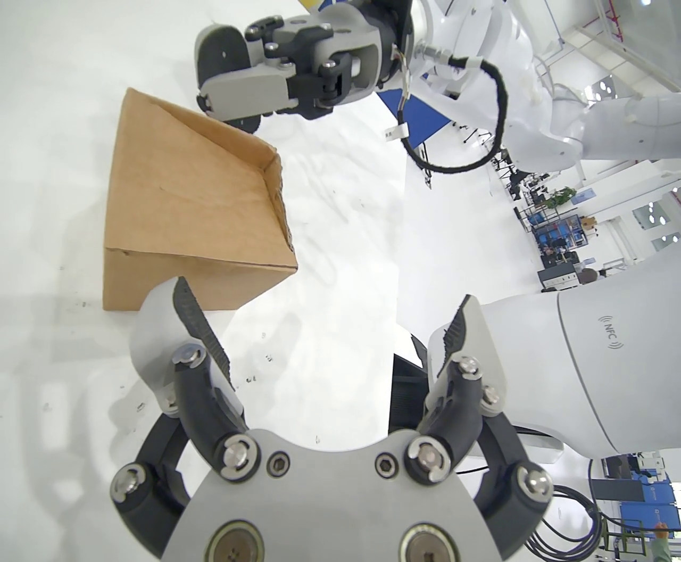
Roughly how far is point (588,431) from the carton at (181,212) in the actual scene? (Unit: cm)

42.8 cm

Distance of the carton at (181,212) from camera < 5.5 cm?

no

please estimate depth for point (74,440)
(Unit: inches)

4.4 in

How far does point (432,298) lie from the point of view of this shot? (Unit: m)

2.130 m

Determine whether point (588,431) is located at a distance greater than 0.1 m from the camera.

yes

